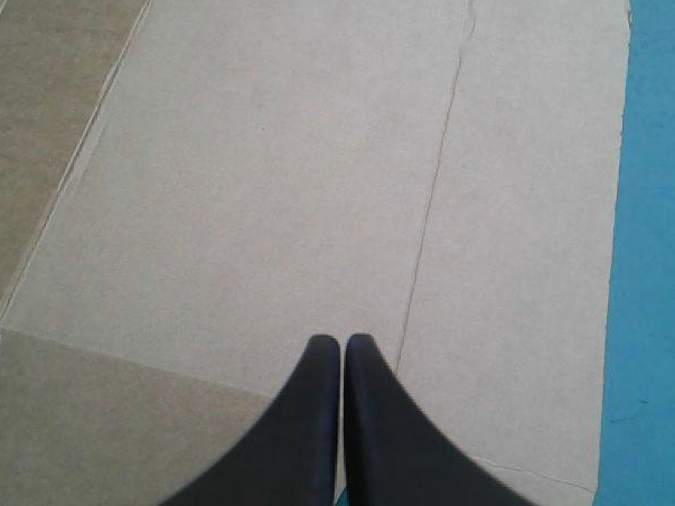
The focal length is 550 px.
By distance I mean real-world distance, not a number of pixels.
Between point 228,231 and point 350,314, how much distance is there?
0.077 meters

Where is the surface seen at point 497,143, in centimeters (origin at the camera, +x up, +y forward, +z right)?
(6.3, 31.6, 9.2)

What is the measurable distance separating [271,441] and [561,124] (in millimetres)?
298

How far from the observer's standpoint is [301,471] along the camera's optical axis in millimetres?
71

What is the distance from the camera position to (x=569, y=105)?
32.6 cm

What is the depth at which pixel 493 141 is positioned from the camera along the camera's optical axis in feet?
1.036

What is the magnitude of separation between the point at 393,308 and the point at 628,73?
0.682ft

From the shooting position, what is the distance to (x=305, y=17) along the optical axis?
1.096ft

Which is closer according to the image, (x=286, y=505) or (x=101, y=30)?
(x=286, y=505)

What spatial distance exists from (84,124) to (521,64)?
0.256m

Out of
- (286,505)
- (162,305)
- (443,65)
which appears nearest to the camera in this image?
(286,505)

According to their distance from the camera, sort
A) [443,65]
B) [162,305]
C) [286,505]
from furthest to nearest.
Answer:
1. [443,65]
2. [162,305]
3. [286,505]

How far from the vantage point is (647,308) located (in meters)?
0.292

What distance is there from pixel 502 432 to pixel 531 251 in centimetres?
9.4

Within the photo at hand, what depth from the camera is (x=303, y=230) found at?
0.957 ft

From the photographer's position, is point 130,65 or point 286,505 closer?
point 286,505

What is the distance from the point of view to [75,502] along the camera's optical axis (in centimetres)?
24.7

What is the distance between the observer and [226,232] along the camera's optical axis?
0.946 ft

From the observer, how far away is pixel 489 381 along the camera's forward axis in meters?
0.275

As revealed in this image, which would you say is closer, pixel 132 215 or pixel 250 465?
pixel 250 465

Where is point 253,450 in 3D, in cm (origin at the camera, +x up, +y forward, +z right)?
(-2.7, 7.7, -1.1)

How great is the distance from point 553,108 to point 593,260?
9.4 centimetres

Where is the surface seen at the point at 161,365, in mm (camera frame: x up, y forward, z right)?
(-53, 266, -83)
